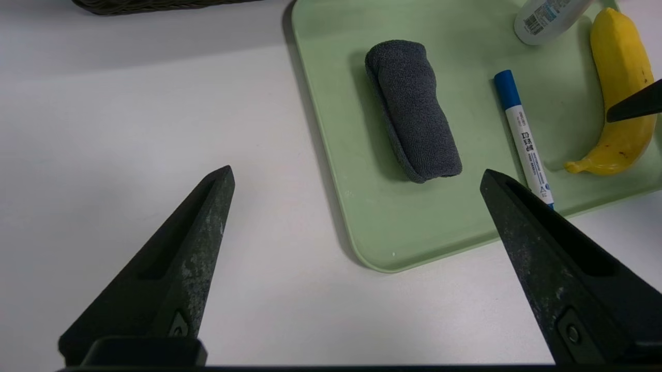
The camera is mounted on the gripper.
Prompt: I'd like the real length of the grey cloth at (401, 74), please. [inches]
Response: ~4.9 in

Prompt: What does the grey cloth at (401, 74) measure across? [inches]
Response: ~1.8 in

Prompt: Which one is closer up, the grey cloth at (401, 74) or the marker at (504, 81)?
Response: the grey cloth

